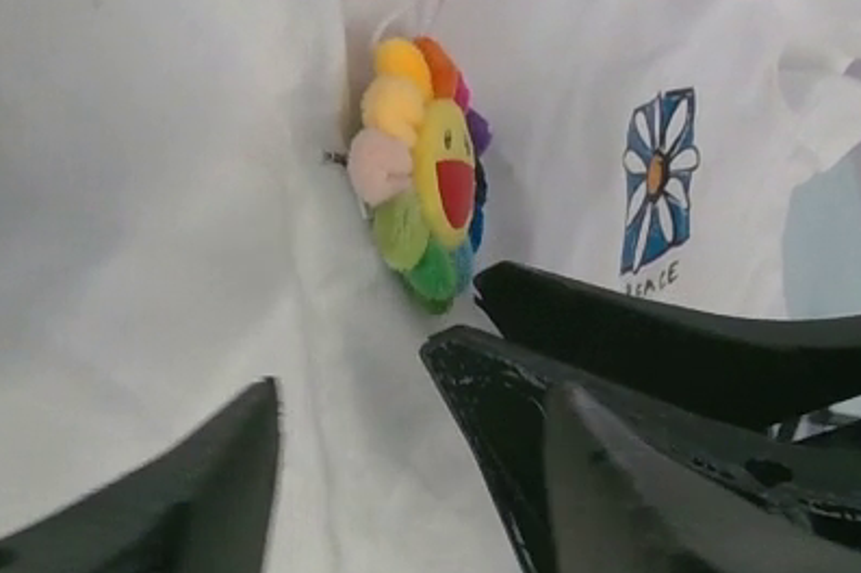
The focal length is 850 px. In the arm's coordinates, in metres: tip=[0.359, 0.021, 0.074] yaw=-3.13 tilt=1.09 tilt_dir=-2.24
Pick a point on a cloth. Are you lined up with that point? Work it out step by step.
Cloth: at (29, 24)
Where the gripper would land if lowered straight down: (200, 363)
Error right in the picture ≈ -0.036 m
Error up in the picture ≈ 0.066 m
Picture right, in the arm's axes = (cos(yaw), sin(yaw)) = (cos(-3.13), sin(-3.13)) = (-1.000, -0.012)
Picture up, in the arm's axes = (-sin(yaw), cos(yaw)) = (0.012, -1.000)
Move = error right × picture right + error up × picture up = -0.036 × (-1.000, -0.012) + 0.066 × (0.012, -1.000) = (0.037, -0.066) m
Target = tip + move = (0.359, 0.021) + (0.037, -0.066) = (0.396, -0.045) m
Length of the move = √(0.037² + (-0.066)²) = 0.076 m
Lined up (within 0.02 m)? 0.076 ≥ 0.02, so no
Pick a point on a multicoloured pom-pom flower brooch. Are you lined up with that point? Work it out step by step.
Multicoloured pom-pom flower brooch: at (415, 166)
Where the gripper would land if lowered straight down: (200, 363)
Error right in the picture ≈ 0.050 m
Error up in the picture ≈ 0.043 m
Picture right, in the arm's axes = (cos(yaw), sin(yaw)) = (cos(-3.13), sin(-3.13)) = (-1.000, -0.012)
Picture up, in the arm's axes = (-sin(yaw), cos(yaw)) = (0.012, -1.000)
Move = error right × picture right + error up × picture up = 0.050 × (-1.000, -0.012) + 0.043 × (0.012, -1.000) = (-0.049, -0.044) m
Target = tip + move = (0.359, 0.021) + (-0.049, -0.044) = (0.310, -0.023) m
Length of the move = √((-0.049)² + (-0.044)²) = 0.066 m
Lined up (within 0.02 m)? 0.066 ≥ 0.02, so no
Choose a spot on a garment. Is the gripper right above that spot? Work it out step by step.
Garment: at (656, 24)
Where the gripper would land if lowered straight down: (200, 363)
Error right in the picture ≈ 0.221 m
Error up in the picture ≈ 0.104 m
Picture right, in the arm's axes = (cos(yaw), sin(yaw)) = (cos(-3.13), sin(-3.13)) = (-1.000, -0.012)
Picture up, in the arm's axes = (-sin(yaw), cos(yaw)) = (0.012, -1.000)
Move = error right × picture right + error up × picture up = 0.221 × (-1.000, -0.012) + 0.104 × (0.012, -1.000) = (-0.220, -0.107) m
Target = tip + move = (0.359, 0.021) + (-0.220, -0.107) = (0.139, -0.086) m
Length of the move = √((-0.220)² + (-0.107)²) = 0.245 m
Lined up (within 0.02 m)? 0.245 ≥ 0.02, so no
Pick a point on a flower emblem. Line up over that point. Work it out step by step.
Flower emblem: at (660, 146)
Where the gripper would land if lowered straight down: (200, 363)
Error right in the picture ≈ 0.237 m
Error up in the picture ≈ 0.056 m
Picture right, in the arm's axes = (cos(yaw), sin(yaw)) = (cos(-3.13), sin(-3.13)) = (-1.000, -0.012)
Picture up, in the arm's axes = (-sin(yaw), cos(yaw)) = (0.012, -1.000)
Move = error right × picture right + error up × picture up = 0.237 × (-1.000, -0.012) + 0.056 × (0.012, -1.000) = (-0.236, -0.059) m
Target = tip + move = (0.359, 0.021) + (-0.236, -0.059) = (0.123, -0.038) m
Length of the move = √((-0.236)² + (-0.059)²) = 0.243 m
Lined up to begin with (within 0.02 m)? 0.243 ≥ 0.02, so no
